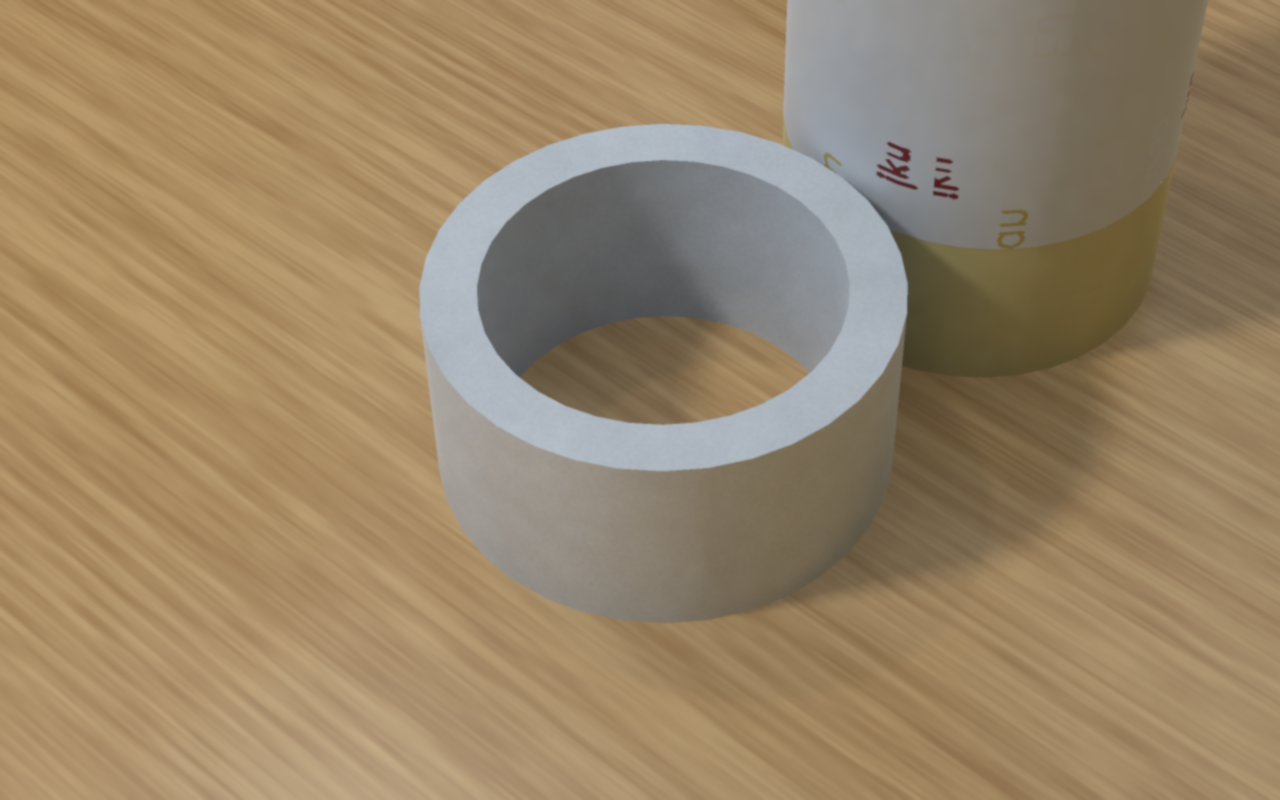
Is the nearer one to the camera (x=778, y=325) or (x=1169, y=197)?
(x=778, y=325)

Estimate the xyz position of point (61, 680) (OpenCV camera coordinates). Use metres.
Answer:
(-0.117, 0.057, 0.471)

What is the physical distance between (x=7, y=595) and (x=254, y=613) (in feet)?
0.17

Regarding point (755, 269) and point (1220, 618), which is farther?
point (755, 269)

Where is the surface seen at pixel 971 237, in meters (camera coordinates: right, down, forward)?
(0.070, -0.034, 0.491)

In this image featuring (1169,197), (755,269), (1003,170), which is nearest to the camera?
(1003,170)

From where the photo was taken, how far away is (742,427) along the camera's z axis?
44.9cm

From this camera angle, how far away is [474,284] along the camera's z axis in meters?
0.48

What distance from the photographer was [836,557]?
0.49 m

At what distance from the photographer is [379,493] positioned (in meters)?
0.50

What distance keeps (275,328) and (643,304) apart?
0.278 feet

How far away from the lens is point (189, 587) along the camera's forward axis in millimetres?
486

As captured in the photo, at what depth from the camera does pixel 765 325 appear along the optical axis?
528 millimetres

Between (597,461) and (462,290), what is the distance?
5.4cm

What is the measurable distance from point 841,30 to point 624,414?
3.95 inches

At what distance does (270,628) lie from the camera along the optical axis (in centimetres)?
47.9

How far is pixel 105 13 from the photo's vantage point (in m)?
0.61

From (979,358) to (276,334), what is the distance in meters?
0.16

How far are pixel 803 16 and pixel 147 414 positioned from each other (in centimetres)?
16.9

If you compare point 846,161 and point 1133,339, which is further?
point 1133,339

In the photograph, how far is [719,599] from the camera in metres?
0.47

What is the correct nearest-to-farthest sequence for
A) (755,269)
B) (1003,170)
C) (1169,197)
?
(1003,170)
(755,269)
(1169,197)

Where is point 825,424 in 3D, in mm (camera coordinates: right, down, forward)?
(36, 5, 449)
